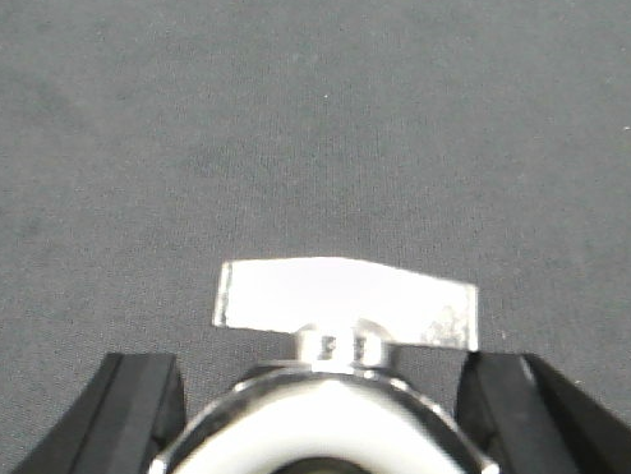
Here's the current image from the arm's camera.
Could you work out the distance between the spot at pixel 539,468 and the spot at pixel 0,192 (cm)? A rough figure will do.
45 centimeters
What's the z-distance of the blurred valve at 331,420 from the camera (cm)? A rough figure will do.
9 centimeters
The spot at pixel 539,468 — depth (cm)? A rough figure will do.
8 centimeters
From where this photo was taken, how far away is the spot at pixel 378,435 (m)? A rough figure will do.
0.08 meters
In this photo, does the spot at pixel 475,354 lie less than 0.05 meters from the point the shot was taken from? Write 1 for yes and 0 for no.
0
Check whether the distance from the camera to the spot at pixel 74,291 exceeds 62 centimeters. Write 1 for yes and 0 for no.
0
